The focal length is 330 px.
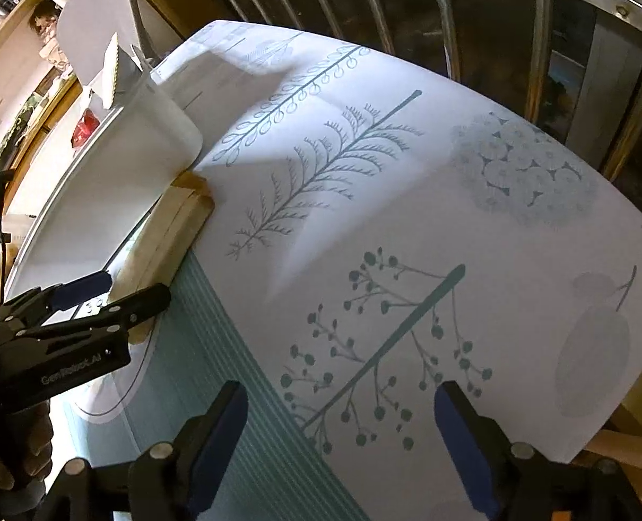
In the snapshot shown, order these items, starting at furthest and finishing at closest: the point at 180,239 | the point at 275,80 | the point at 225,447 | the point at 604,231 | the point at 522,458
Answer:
1. the point at 275,80
2. the point at 180,239
3. the point at 604,231
4. the point at 225,447
5. the point at 522,458

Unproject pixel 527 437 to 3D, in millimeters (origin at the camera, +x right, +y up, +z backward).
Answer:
(86, -72, -101)

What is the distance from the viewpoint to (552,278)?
12.1cm

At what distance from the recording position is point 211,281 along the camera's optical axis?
0.193m

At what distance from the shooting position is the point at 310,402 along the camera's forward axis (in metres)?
0.143

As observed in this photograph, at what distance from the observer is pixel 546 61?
223 millimetres

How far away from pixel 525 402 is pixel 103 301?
12.15 inches

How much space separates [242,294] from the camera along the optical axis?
18.0 cm

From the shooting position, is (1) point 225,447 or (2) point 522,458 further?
(1) point 225,447

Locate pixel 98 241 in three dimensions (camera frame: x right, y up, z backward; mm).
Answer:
(-188, 21, -229)

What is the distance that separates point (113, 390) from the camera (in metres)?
0.199

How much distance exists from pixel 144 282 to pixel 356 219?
0.144 m

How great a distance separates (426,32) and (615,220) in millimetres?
348

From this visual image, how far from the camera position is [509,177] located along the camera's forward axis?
14.7cm

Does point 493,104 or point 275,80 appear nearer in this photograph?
point 493,104

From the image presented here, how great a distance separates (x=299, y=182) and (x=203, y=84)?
222mm

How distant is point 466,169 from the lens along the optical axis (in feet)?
0.516

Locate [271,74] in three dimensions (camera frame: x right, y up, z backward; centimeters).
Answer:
(-4.7, 17.1, -26.1)

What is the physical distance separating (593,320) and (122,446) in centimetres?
30.2

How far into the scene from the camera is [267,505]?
12.9cm

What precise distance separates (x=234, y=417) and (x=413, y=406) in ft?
0.246

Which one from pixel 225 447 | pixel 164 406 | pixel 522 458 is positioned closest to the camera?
pixel 522 458
